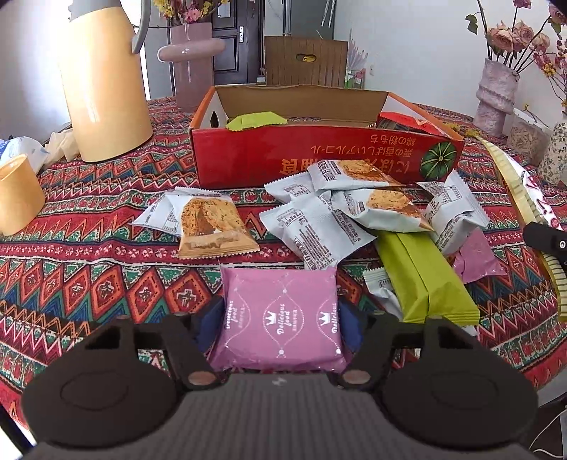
Could you check if the yellow thermos jug @ (106, 81) is closer to the camera than 14cm?
A) No B) Yes
A
The yellow thermos jug @ (106, 81) to the green packet @ (257, 120), how far?
A) 13.5cm B) 7.2cm C) 25.5cm
C
Range to the pink vase @ (191, 60)?
A) 21.3cm B) 43.4cm
B
camera to the red packet @ (407, 122) distance pls
A) 25.5cm B) 9.8cm C) 15.8cm
A
What is the depth value of the point at (460, 202)?
A) 16.2cm B) 31.5cm
A
Has the green packet @ (257, 120) got more than 40cm of space between it and the camera?
A) Yes B) No
B
farther from camera: the green bar @ (422, 276) or the open red cardboard box @ (319, 156)?
A) the open red cardboard box B) the green bar
A
